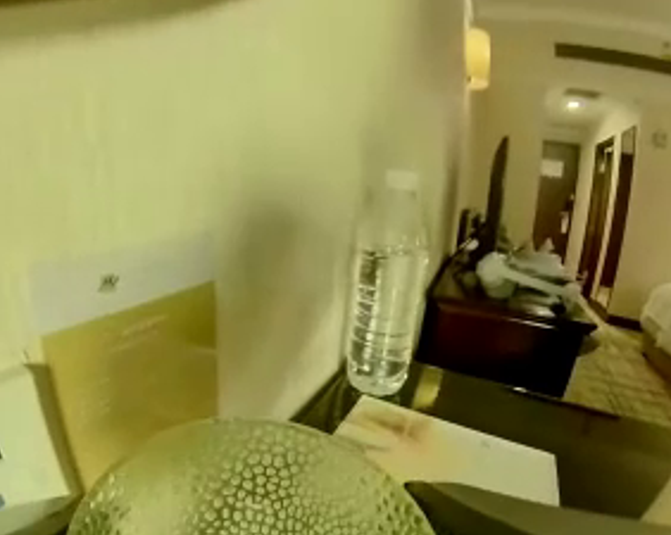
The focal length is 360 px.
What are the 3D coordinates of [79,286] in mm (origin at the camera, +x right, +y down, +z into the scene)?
(-93, 5, 110)

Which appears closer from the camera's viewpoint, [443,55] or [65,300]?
[65,300]

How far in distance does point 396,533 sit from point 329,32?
13.35 inches

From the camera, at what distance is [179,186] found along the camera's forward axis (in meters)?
0.155

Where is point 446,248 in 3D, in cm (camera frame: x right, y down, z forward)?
(47.8, -8.6, 158.5)

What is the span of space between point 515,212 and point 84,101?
13.830ft

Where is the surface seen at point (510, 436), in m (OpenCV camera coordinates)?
(0.171, 0.153, 0.314)

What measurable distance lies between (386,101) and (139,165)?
39.8 centimetres

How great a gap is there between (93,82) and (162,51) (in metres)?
0.041

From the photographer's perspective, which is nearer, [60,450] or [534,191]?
[60,450]

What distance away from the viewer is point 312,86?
0.267m

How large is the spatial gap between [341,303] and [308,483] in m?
0.277

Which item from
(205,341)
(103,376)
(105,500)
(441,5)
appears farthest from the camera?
(441,5)

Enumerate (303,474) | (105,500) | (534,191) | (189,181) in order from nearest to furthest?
1. (105,500)
2. (303,474)
3. (189,181)
4. (534,191)

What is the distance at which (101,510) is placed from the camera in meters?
0.068

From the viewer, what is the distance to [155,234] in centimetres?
14.4

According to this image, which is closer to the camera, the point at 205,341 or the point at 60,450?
the point at 60,450

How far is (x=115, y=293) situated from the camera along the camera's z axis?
126 millimetres

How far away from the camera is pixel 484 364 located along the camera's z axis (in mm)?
1142

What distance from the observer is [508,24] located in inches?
127.98

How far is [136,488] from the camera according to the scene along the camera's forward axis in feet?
0.255

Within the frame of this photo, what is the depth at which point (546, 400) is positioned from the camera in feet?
1.278

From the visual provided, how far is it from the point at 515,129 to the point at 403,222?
3938 mm
